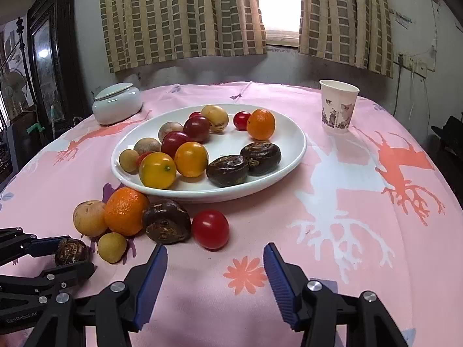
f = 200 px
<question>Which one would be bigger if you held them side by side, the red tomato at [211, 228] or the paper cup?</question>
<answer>paper cup</answer>
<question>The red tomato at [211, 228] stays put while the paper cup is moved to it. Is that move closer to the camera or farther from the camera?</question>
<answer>closer</answer>
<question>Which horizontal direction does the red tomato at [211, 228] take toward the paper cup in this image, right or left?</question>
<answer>right</answer>
